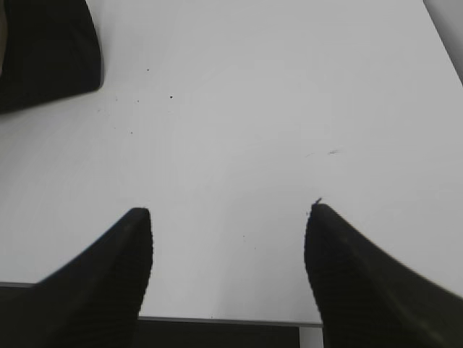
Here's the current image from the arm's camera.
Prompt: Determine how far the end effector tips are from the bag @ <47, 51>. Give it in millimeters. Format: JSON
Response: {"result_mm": 437}

